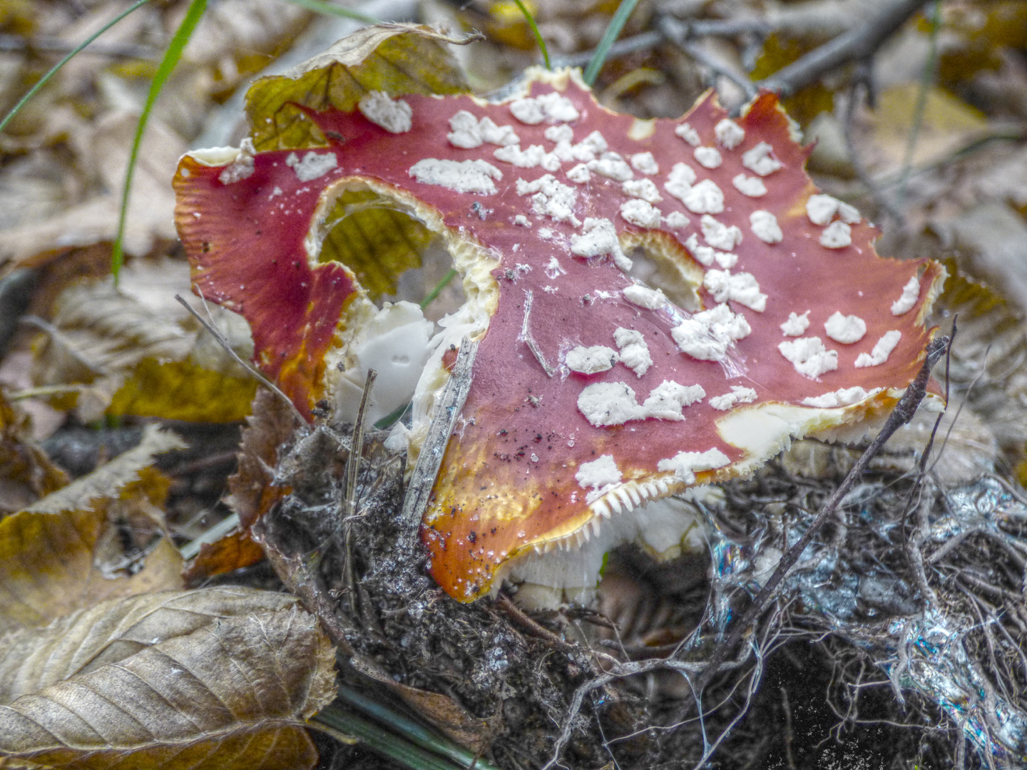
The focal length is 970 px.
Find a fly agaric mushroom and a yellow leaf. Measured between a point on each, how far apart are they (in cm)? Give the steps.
Fly agaric mushroom: pixel (563, 296), depth ≈ 15.6 cm
Yellow leaf: pixel (349, 81), depth ≈ 17.5 cm
Difference in the image plane ≈ 5.5 cm
Depth difference = 17.5 - 15.6 = 1.9 cm
Straight-line distance = sqrt(difference in the image plane^2 + depth difference^2) = sqrt(5.5^2 + 1.9^2) = 5.8 cm
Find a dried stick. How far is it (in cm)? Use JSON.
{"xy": [826, 512], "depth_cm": 14.9}
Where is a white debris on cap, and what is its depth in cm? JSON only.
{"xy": [629, 408], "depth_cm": 14.6}
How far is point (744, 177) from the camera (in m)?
0.192
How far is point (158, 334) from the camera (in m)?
0.226
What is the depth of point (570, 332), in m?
0.153
